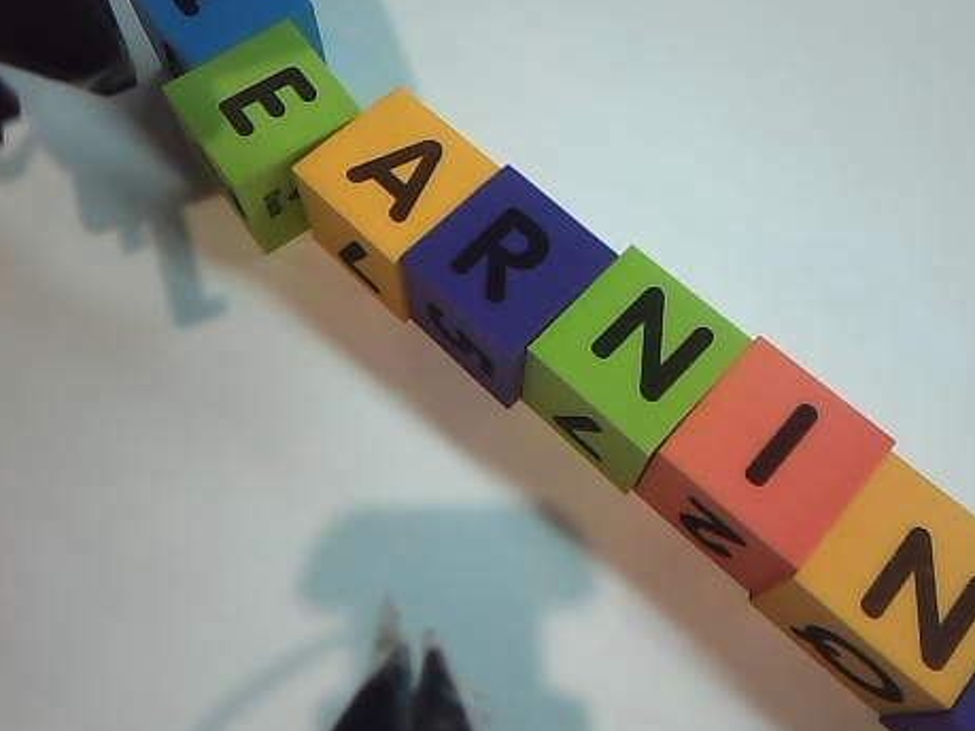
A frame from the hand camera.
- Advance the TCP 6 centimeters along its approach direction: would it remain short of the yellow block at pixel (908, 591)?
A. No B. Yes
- B
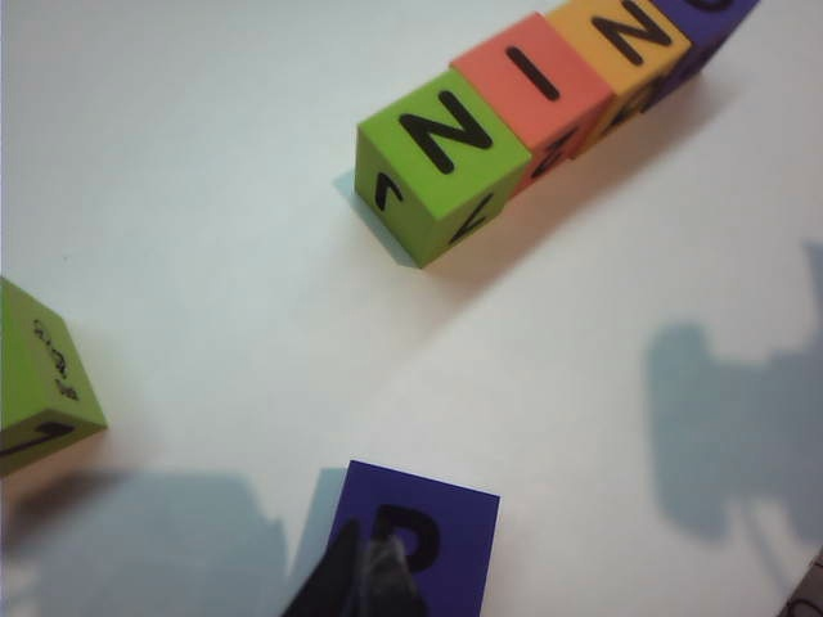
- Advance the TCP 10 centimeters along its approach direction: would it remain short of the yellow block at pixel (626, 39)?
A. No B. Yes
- B
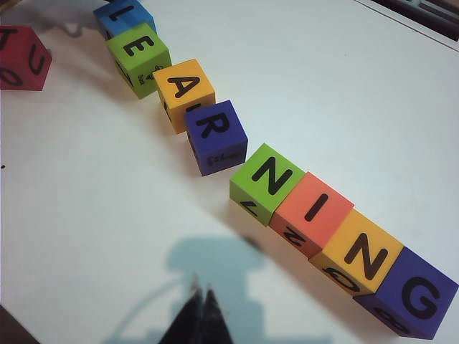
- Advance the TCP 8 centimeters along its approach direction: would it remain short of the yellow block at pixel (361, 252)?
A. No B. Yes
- B
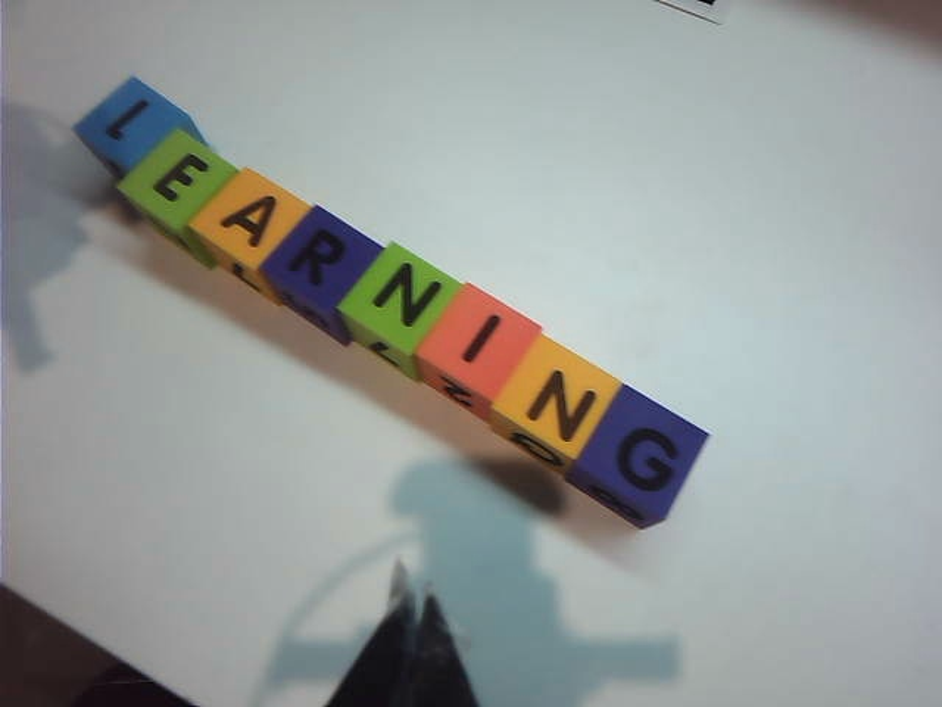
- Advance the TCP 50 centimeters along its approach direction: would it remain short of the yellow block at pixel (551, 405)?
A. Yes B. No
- B
